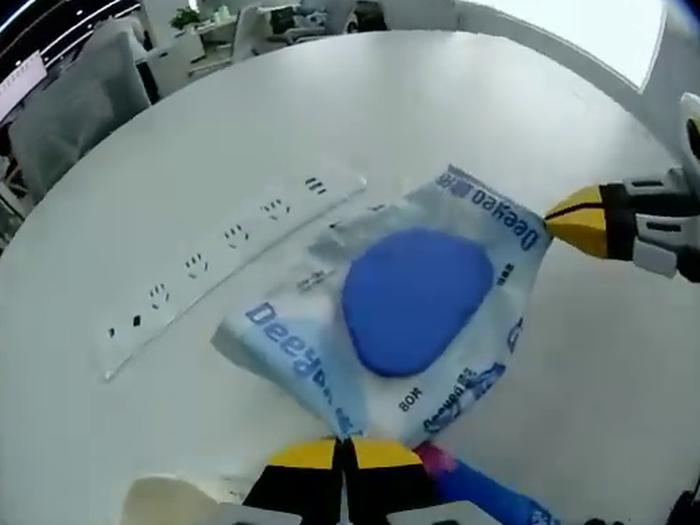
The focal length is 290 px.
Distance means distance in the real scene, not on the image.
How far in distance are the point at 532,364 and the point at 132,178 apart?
0.53 metres

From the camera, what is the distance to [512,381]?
152 millimetres

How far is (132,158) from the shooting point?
1.220ft

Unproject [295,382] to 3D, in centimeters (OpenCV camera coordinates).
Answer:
(-2.2, 4.8, 10.7)

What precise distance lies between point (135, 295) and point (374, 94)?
37.0cm

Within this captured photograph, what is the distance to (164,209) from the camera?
0.27 metres

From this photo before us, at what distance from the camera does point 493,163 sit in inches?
10.04

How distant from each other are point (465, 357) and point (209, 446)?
7.14 inches

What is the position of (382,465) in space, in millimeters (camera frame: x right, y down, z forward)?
(10, 64, 74)

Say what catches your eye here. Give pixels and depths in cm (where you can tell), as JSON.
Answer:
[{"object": "clear Deeyeo bag", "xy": [396, 311]}, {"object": "power strip", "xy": [229, 252], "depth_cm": 22.8}]

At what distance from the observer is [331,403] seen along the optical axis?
0.11m

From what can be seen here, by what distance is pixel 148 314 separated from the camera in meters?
0.21

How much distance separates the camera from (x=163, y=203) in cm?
28.0

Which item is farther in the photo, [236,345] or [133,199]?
[133,199]

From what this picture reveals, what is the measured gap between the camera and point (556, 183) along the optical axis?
0.782 ft

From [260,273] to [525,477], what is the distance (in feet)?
0.79

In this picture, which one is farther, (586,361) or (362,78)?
(362,78)

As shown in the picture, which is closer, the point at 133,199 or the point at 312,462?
the point at 312,462
